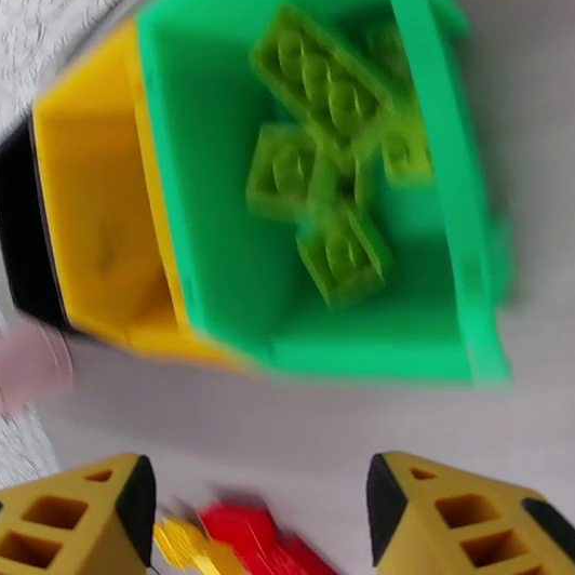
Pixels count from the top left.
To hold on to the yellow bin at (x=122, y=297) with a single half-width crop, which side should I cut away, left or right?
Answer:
right
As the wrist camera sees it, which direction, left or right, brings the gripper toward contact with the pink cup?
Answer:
left
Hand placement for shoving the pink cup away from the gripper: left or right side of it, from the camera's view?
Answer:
right
